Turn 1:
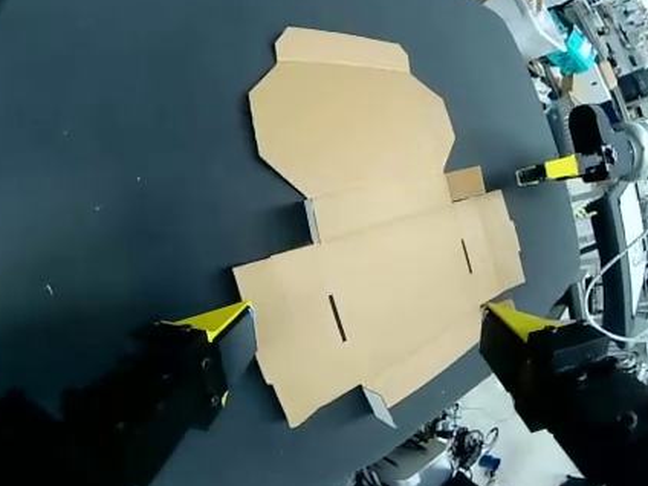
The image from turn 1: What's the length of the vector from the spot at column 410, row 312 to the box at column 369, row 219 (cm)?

10.5 cm

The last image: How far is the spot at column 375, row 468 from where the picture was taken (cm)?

92.5 cm

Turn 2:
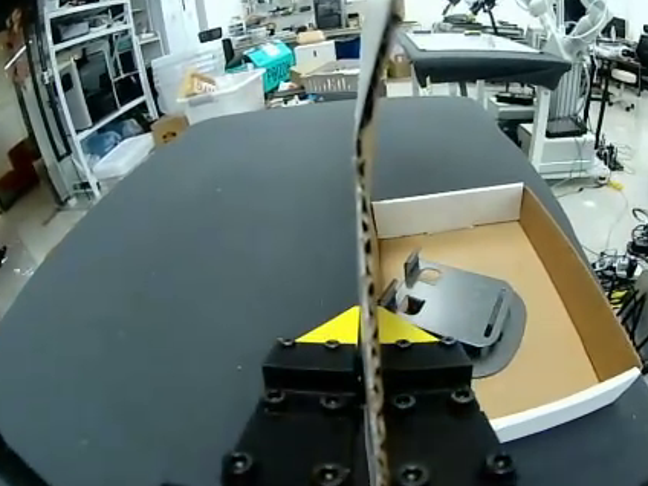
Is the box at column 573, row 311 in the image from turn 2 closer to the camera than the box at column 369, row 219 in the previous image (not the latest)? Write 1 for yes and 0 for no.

1

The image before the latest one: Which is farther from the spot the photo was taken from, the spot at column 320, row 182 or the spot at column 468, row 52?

the spot at column 468, row 52

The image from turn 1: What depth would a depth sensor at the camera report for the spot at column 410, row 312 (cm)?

31.7 cm

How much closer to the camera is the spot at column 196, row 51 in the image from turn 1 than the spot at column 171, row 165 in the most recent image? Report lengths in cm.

27.8 cm

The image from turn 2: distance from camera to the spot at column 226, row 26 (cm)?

410.8 cm

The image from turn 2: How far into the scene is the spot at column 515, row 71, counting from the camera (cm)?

97.6 cm

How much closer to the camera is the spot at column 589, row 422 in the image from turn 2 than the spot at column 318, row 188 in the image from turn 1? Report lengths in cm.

16.5 cm

